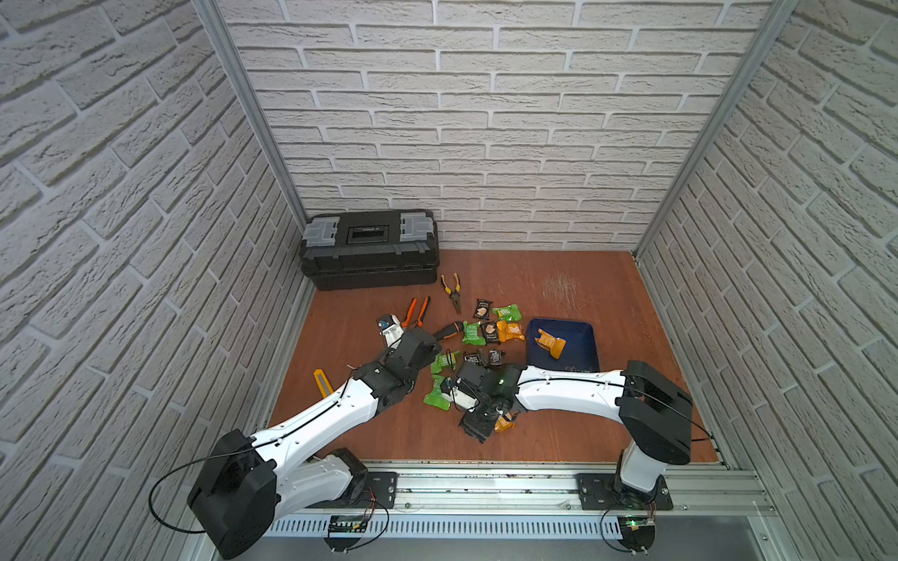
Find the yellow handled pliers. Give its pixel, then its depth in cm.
(458, 285), 111.5 cm
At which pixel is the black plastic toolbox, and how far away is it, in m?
(360, 249), 0.989 m
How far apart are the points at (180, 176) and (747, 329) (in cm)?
126.0
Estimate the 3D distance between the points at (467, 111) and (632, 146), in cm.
48.2
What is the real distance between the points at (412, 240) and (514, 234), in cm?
41.8
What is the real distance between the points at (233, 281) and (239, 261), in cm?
5.3
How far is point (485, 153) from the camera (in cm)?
98.3
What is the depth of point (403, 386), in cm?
61.0
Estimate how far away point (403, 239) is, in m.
1.017
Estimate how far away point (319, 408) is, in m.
0.505
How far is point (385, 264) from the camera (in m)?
1.027
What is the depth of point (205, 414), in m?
0.729
